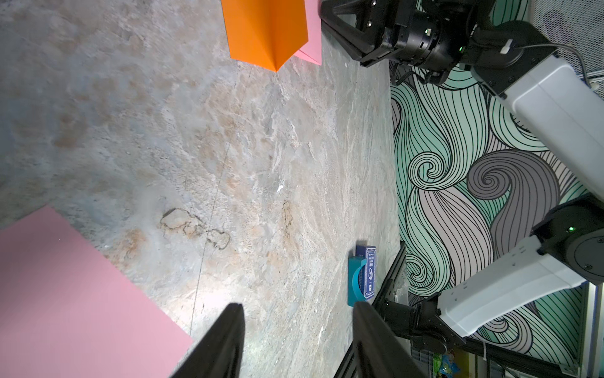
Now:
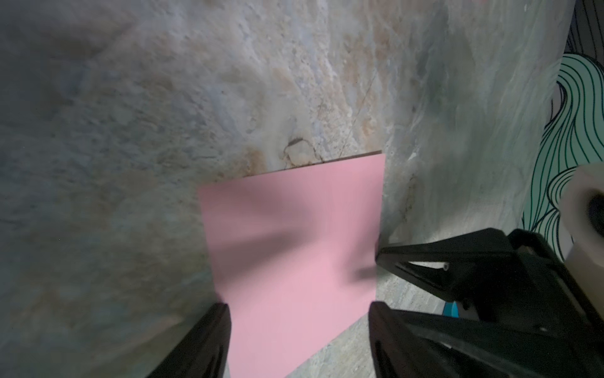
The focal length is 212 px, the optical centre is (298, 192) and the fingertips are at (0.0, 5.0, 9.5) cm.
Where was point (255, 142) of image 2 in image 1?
[132, 224]
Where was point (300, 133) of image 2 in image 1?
[172, 205]
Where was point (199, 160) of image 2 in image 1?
[84, 253]
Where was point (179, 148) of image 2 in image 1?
[64, 252]
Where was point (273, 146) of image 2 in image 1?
[149, 222]
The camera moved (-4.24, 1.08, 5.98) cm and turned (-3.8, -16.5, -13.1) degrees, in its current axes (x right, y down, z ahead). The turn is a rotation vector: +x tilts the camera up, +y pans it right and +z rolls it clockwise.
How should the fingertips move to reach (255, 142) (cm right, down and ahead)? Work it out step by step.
Same point in image 1: (132, 224)
Lens distortion: small
With the camera's turn undone = (132, 224) rotated by (3.8, 16.5, 13.1) degrees = (213, 180)
Shift in x = 213 − 255 = -42 px
Pixels from centre = 213 − 298 = -85 px
Depth = (focal length × move right − pixels from centre × move ahead) / shift = (212 × (-4.24) − (-85) × 5.98) / (-42) = (-898.88 − (-508.3)) / (-42) = -390.58 / (-42) = 9.3 cm
Right of the camera = (x − centre x) × depth / focal length = (255 − 298) × 9.3 / 212 = -1.9 cm
Down from the camera = (y − centre y) × depth / focal length = (142 − 192) × 9.3 / 212 = -2.2 cm
Offset = (right, down, depth) − fingertips = (-1.9, -2.2, 9.3) − (0.0, 5.0, 9.5) = (-1.9, -7.2, -0.2) cm
Would the fingertips close on that exact spot? no
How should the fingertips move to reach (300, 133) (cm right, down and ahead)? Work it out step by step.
Same point in image 1: (172, 205)
Lens distortion: small
With the camera's turn undone = (172, 205) rotated by (3.8, 16.5, 13.1) degrees = (245, 171)
Shift in x = 245 − 300 = -55 px
Pixels from centre = 245 − 298 = -53 px
Depth = (focal length × move right − pixels from centre × move ahead) / shift = (212 × (-4.24) − (-53) × 5.98) / (-55) = (-898.88 − (-316.94)) / (-55) = -581.94 / (-55) = 10.6 cm
Right of the camera = (x − centre x) × depth / focal length = (300 − 298) × 10.6 / 212 = 0.1 cm
Down from the camera = (y − centre y) × depth / focal length = (133 − 192) × 10.6 / 212 = -2.9 cm
Offset = (right, down, depth) − fingertips = (0.1, -2.9, 10.6) − (0.0, 5.0, 9.5) = (0.1, -7.9, 1.1) cm
Would the fingertips close on that exact spot? no
